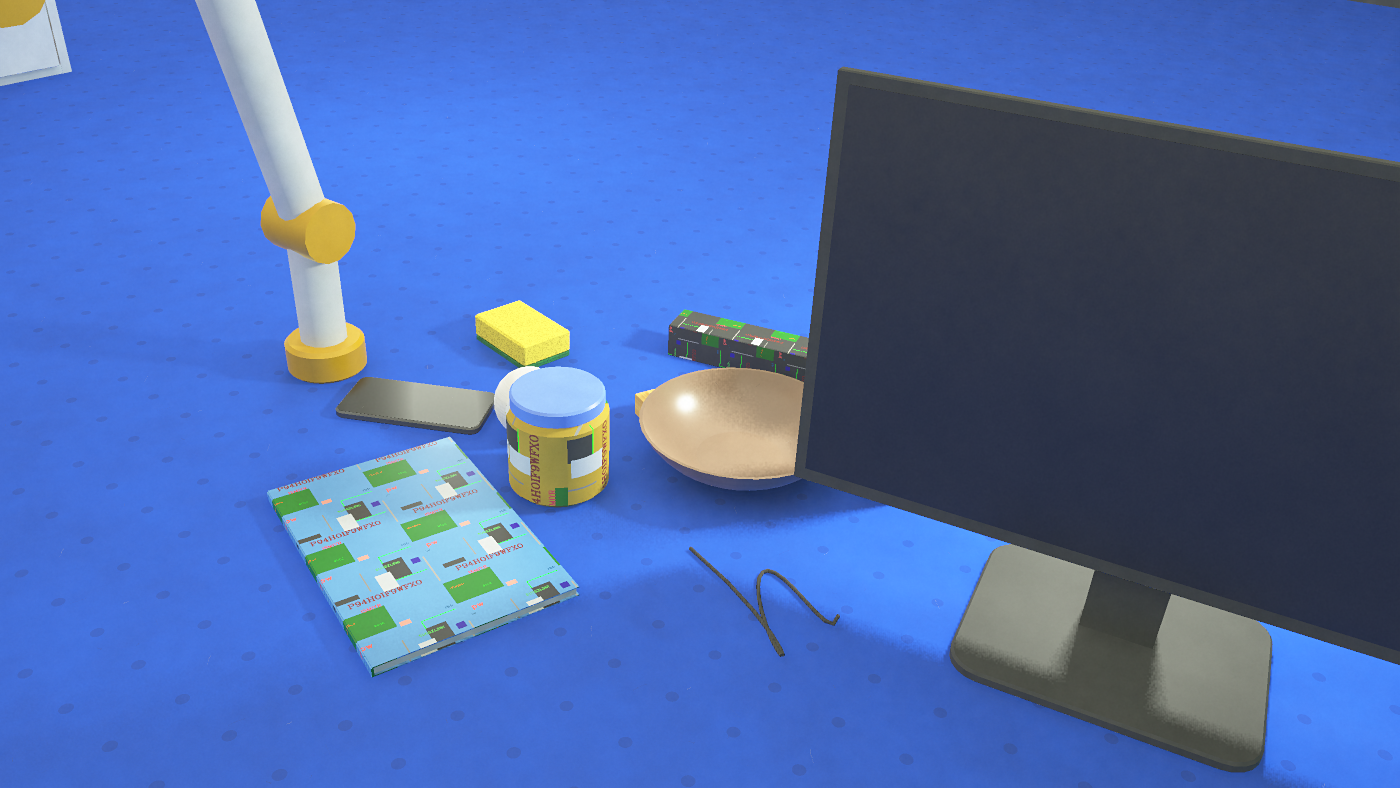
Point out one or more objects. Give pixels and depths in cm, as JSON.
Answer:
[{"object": "monitor", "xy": [1116, 392], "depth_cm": 77.2}, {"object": "jar", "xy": [558, 436], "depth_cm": 95.1}]

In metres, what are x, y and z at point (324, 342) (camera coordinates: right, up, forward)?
(-0.376, 0.052, 1.142)

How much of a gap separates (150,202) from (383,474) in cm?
76.2

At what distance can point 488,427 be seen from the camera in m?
1.098

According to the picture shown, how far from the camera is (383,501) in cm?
97.6

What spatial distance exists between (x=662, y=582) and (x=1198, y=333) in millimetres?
439

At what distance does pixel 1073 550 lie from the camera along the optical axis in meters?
0.843

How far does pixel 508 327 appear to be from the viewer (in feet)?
3.963

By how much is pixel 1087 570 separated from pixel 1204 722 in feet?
0.544

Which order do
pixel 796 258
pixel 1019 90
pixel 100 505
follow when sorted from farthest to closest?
pixel 1019 90 > pixel 796 258 > pixel 100 505

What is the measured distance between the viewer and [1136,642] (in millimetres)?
866

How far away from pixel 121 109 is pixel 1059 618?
5.478ft

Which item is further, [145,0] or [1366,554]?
[145,0]

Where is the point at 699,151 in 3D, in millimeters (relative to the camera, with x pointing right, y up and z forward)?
(-1, 382, 1799)

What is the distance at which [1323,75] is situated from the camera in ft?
7.804

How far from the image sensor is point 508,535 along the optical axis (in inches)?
37.17

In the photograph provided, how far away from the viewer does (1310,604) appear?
2.557 ft

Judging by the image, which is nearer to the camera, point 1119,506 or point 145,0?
point 1119,506
